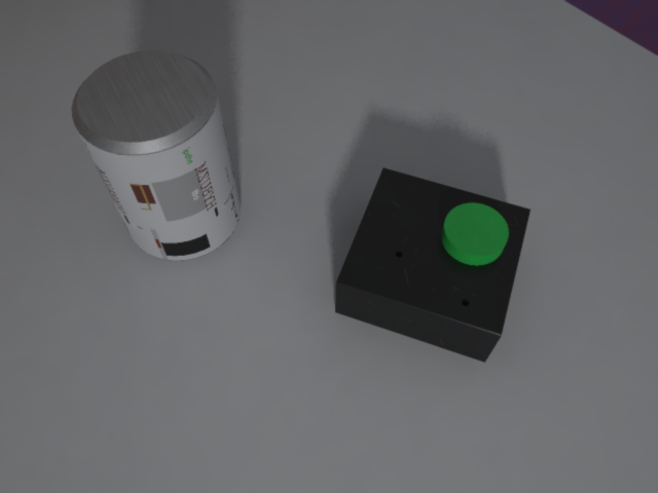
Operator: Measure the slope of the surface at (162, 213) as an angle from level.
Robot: 90°.
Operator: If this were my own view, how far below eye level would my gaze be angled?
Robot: 58°.
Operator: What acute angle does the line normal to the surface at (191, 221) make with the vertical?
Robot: 90°.
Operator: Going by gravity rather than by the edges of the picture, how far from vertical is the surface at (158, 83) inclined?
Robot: 90°.
